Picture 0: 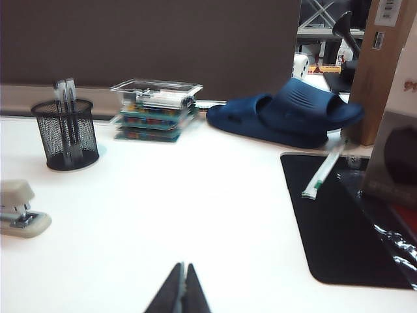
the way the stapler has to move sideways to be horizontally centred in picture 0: right.
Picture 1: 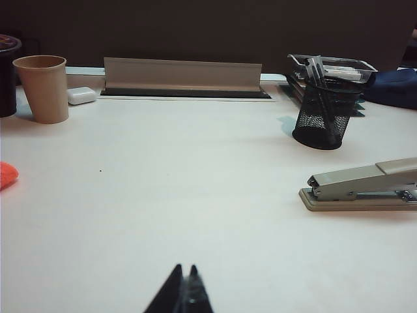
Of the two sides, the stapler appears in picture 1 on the right.
